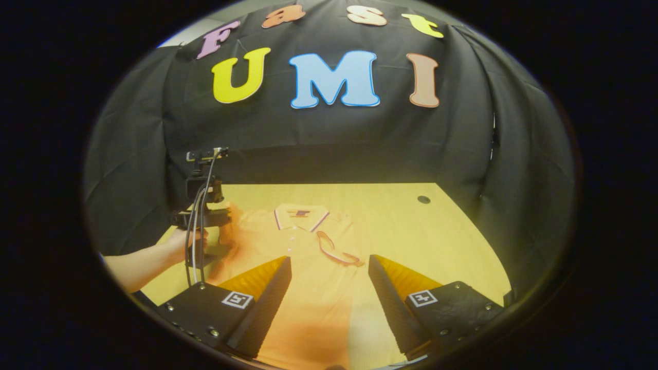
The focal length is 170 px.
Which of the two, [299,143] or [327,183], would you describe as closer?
[299,143]

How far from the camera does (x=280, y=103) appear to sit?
1.844 ft

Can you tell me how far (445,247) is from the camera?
0.347 m

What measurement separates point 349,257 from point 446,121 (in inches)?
28.64

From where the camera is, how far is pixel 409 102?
0.522 metres

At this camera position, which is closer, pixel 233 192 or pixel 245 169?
pixel 233 192

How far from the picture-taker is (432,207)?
1.665 ft

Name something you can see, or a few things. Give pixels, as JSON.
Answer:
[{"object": "cable", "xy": [194, 244]}]

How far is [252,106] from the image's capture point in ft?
1.846

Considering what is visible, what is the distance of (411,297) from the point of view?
0.207ft

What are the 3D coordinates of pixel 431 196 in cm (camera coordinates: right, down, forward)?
(41.1, 3.1, 57.5)

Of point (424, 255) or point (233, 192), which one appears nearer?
point (424, 255)

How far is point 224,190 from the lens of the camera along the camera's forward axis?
636 millimetres

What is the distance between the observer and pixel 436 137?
582 mm

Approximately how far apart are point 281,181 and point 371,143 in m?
0.438

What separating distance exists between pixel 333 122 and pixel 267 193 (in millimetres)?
413

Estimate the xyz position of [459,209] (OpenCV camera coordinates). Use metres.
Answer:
(0.499, 0.088, 0.482)

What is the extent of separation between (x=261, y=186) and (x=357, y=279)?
0.562 metres
